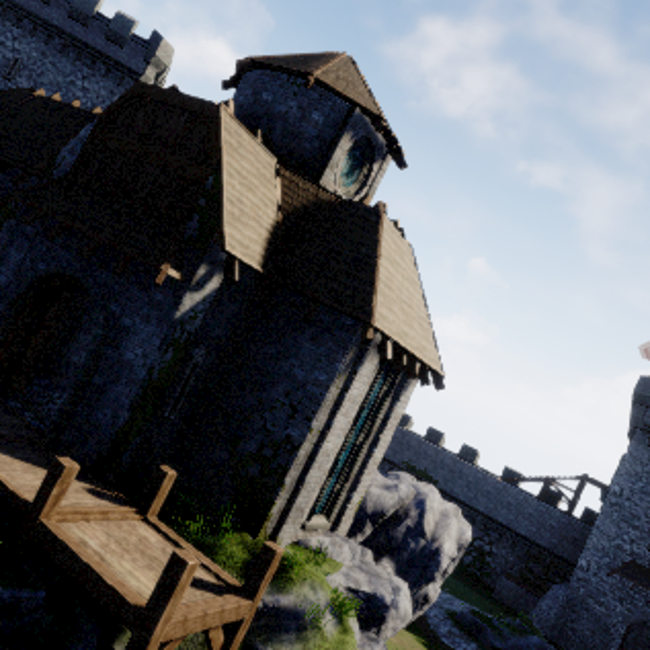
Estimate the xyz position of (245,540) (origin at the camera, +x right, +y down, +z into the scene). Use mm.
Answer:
(-1896, 4870, 15286)

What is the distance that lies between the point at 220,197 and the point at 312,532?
31.9ft

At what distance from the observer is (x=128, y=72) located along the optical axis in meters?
40.8

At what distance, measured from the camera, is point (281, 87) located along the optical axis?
19.1 m

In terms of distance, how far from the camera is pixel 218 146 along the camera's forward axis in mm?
15191

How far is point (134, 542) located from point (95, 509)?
100 cm

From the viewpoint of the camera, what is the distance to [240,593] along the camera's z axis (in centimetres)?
1273

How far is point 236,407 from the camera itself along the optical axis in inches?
663

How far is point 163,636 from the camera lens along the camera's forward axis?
1025 cm

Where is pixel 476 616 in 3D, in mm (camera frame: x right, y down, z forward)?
(7149, 13895, 33195)

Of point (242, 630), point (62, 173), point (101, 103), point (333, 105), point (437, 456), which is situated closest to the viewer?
point (242, 630)

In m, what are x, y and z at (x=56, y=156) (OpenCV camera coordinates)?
(-7.43, -4.65, 17.31)

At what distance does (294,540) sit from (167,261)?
8.43 m

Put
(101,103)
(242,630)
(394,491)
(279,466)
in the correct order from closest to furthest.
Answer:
(242,630) < (279,466) < (394,491) < (101,103)

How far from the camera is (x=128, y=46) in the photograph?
40600 mm

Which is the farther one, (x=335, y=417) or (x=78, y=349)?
(x=78, y=349)

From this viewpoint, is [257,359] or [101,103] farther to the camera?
[101,103]

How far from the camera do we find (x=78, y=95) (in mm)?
40458

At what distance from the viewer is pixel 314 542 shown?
60.4 ft

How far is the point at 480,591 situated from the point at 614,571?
8.32m

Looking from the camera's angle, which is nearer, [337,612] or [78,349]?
[337,612]

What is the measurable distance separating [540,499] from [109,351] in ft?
131

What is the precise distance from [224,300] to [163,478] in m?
4.53
